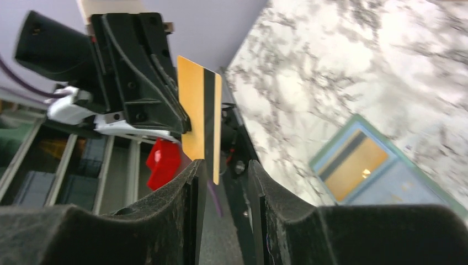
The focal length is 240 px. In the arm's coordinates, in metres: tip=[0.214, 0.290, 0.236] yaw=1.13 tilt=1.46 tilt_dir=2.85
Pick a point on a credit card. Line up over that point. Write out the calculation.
Credit card: pixel (201, 116)
Spot straight below the gripper: (395, 207)
Gap right in the image ≈ -0.011 m
Gap up in the image ≈ 0.036 m
Image right, in the arm's axes = (cos(yaw), sin(yaw)) = (cos(1.13), sin(1.13)) = (0.427, 0.904)
Image up, in the arm's axes = (-sin(yaw), cos(yaw)) = (-0.904, 0.427)
Move = gap right × image right + gap up × image up = -0.011 × (0.427, 0.904) + 0.036 × (-0.904, 0.427) = (-0.037, 0.005) m
Target = tip + move = (0.214, 0.290) + (-0.037, 0.005) = (0.177, 0.295) m
Distance to move = √((-0.037)² + 0.005²) = 0.037 m
Lined up before moving (within 0.02 m)? 0.037 ≥ 0.02, so no
